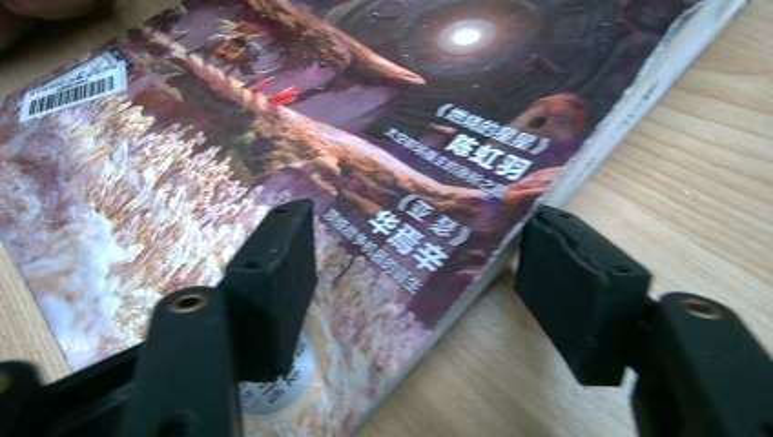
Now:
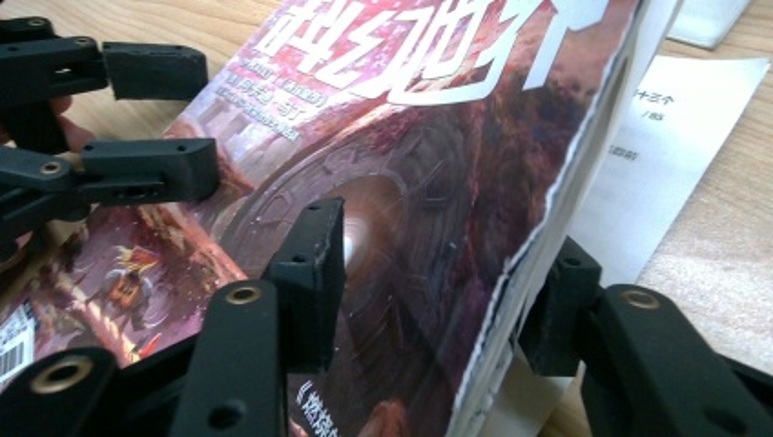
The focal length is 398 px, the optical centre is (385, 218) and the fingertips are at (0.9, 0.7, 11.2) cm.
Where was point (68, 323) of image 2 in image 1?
[166, 66]
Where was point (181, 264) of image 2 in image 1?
[293, 36]
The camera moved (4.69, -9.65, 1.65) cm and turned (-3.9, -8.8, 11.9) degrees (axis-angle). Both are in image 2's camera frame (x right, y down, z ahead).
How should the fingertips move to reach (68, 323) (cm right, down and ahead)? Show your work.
Same point in image 1: (166, 66)
Lens distortion: small
Corrected for the turn = (166, 66) rotated by (3.9, 8.8, -11.9) degrees = (208, 87)
Shift in y = 87 - 323 = -236 px
Pixels from centre = 87 - 218 = -131 px
Depth = (focal length * move down - pixels from centre * move ahead) / shift = (398 * (-9.65) - (-131) * 1.65) / (-236) = (-3840.7 - (-216.15)) / (-236) = -3624.55 / (-236) = 15.4 cm
Right of the camera ≈ -12.5 cm
Down from the camera ≈ 4.1 cm
From the fingertips = (right, down, depth) - fingertips = (-12.5, 4.1, 15.4) - (0.9, 0.7, 11.2) = (-13.4, 3.4, 4.2) cm
Is that point where the fingertips would close? no
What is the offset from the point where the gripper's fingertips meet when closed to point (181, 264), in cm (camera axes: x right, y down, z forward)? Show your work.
Same point in image 1: (293, 36)
Lens distortion: small
Corrected for the turn = (293, 36) rotated by (3.9, 8.8, -11.9) degrees = (315, 25)
Shift in y = 25 - 264 = -239 px
Pixels from centre = 25 - 218 = -193 px
Depth = (focal length * move down - pixels from centre * move ahead) / shift = (398 * (-9.65) - (-193) * 1.65) / (-239) = (-3840.7 - (-318.45)) / (-239) = -3522.25 / (-239) = 14.7 cm
Right of the camera = (x - centre x) * depth / focal length = (181 - 385) * 14.7 / 398 = -7.5 cm
Down from the camera = (y - centre y) * depth / focal length = (264 - 218) * 14.7 / 398 = 1.7 cm
From the fingertips = (right, down, depth) - fingertips = (-7.5, 1.7, 14.7) - (0.9, 0.7, 11.2) = (-8.4, 1.0, 3.5) cm
Is that point where the fingertips would close? no
